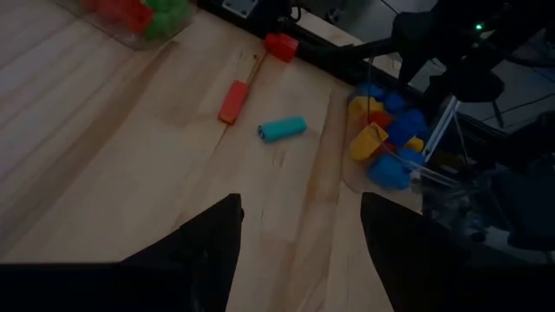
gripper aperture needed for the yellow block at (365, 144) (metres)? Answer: roughly 0.035 m
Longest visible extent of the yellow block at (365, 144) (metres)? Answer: roughly 0.063 m
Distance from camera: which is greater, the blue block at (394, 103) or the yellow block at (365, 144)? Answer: the blue block
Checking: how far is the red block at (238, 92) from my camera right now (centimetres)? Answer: roughly 42.1 cm
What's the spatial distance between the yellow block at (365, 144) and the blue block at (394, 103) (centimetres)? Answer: roughly 12.7 cm
